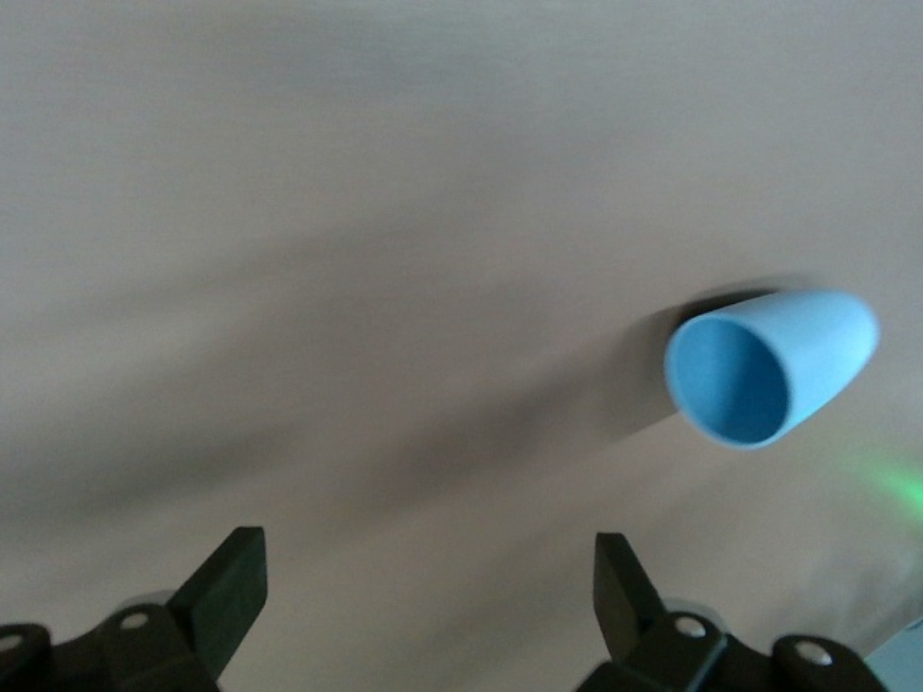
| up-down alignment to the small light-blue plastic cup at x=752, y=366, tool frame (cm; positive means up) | 4 |
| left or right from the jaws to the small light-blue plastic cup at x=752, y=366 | right |
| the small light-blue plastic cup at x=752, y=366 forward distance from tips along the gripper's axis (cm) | 16 |
